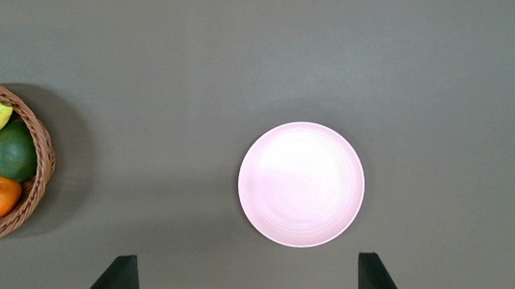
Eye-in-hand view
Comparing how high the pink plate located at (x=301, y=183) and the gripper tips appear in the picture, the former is higher.
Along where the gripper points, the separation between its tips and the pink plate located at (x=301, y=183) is 16.7 in.
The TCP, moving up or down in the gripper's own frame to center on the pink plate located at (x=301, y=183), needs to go 3.3 in down.
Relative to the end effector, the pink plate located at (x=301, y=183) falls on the right.
